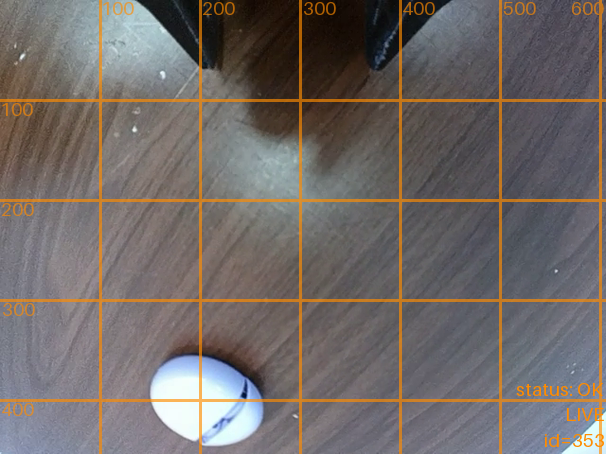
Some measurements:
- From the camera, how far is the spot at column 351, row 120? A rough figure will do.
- Roughly 10 cm.
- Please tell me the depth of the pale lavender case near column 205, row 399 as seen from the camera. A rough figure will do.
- The pale lavender case near column 205, row 399 sits about 11 cm away.
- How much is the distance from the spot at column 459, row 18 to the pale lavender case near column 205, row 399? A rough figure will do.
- Close to 18 cm.
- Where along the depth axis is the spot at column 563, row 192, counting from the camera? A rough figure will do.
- About 11 cm from the camera.
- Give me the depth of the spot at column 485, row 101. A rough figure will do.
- Maybe 10 cm.
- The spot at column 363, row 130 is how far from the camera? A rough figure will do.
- The depth is 10 cm.
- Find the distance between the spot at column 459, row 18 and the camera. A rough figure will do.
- 9 cm from the camera.
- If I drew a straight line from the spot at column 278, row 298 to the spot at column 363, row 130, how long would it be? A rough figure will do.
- About 7 cm apart.
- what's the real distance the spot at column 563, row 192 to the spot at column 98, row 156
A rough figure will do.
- They're about 20 cm apart.
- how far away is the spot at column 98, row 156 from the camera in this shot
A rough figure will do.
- About 11 cm.
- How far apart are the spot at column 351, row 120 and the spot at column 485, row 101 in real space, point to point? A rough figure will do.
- I get 5 cm.
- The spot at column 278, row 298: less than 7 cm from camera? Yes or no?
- No.
